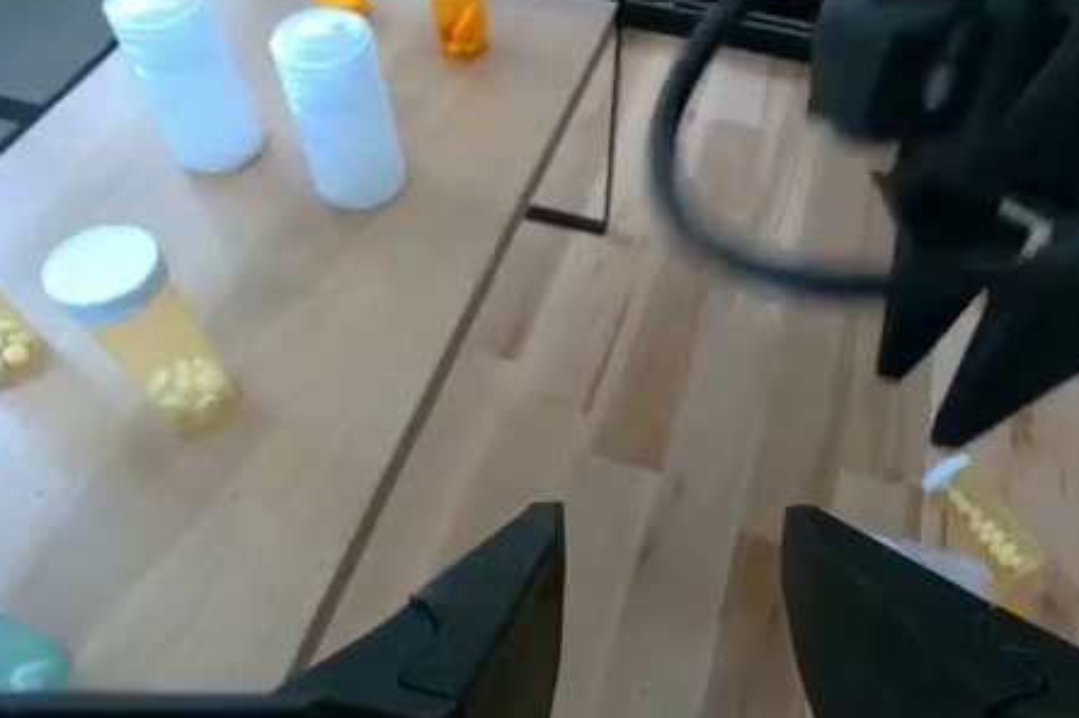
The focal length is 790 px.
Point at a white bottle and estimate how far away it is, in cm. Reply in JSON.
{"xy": [161, 15], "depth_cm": 25.4}
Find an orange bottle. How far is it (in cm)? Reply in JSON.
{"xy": [469, 37], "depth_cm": 33.8}
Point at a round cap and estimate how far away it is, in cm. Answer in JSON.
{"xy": [107, 275], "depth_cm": 18.8}
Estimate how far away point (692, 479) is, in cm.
40.1
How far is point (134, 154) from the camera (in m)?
0.301
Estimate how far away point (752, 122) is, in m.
0.558
